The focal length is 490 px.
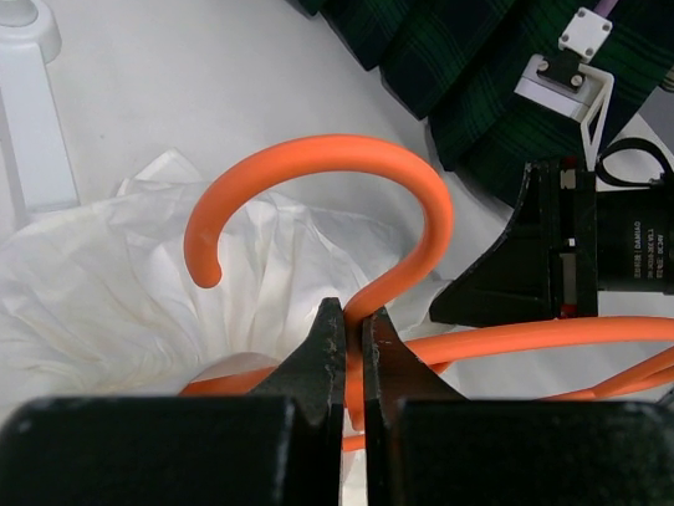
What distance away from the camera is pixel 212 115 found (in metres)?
0.400

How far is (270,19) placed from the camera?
0.480 m

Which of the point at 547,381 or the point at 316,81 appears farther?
the point at 316,81

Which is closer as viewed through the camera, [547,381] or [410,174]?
[410,174]

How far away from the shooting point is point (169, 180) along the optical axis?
353mm

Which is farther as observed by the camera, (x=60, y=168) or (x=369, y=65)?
(x=369, y=65)

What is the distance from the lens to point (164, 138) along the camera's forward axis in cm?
37.5

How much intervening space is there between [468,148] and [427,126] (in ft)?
0.234

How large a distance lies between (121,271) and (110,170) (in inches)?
3.54

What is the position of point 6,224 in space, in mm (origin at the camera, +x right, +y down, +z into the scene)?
(-203, -18, 307)

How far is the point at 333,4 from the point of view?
488mm

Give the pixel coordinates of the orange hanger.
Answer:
[335,153]

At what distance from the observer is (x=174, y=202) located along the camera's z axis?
327mm

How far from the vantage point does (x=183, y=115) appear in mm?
392

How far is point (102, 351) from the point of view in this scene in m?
0.274

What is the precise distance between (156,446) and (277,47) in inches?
18.94

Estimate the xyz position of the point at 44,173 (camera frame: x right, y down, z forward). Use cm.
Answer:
(-18.6, -5.1, 31.6)

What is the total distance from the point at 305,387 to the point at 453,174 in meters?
0.398
